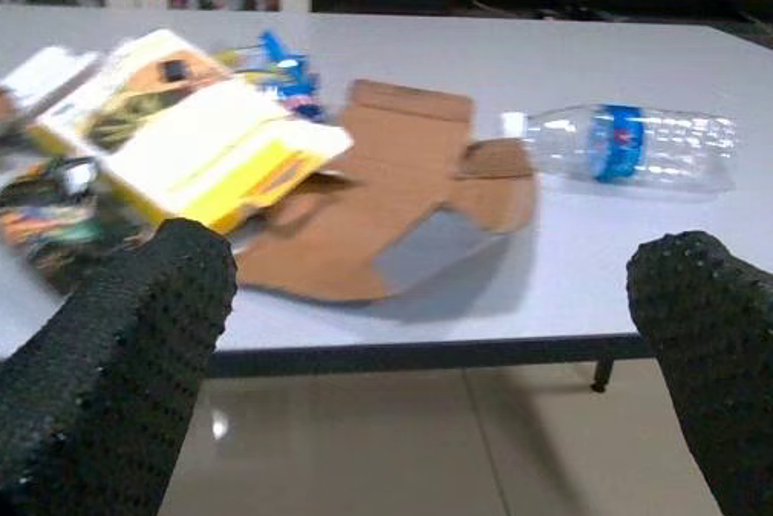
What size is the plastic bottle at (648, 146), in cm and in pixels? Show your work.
Physical size ≈ 16.9 cm
Endpoints: (504, 134), (731, 154)
Apparent size = sqrt((731 - 504)^2 + (154 - 134)^2) = 228 px
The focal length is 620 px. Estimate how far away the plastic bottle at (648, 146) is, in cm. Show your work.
Distance from the camera = focal length * physical size / apparent size = 620 * 16.9 / 228 = 46.0 cm
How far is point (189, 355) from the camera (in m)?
0.083
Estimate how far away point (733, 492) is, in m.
0.076
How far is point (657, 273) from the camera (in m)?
0.095
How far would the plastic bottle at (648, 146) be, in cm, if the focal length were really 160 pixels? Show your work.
Distance from the camera = focal length * physical size / apparent size = 160 * 16.9 / 228 = 11.9 cm
